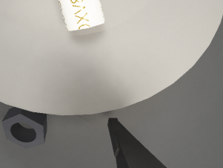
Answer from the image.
| depth of the plate at pixel (21, 21) | 8.0 centimetres. |
| the nut at pixel (23, 132) compared to the spot at (142, 129), nearer | The nut at pixel (23, 132). |
| the nut at pixel (23, 132) to the spot at (80, 162) straight line | 6.9 centimetres. |
| the spot at (101, 116) depth | 12.6 centimetres. |
| the spot at (159, 105) distance from lens | 13.6 centimetres. |
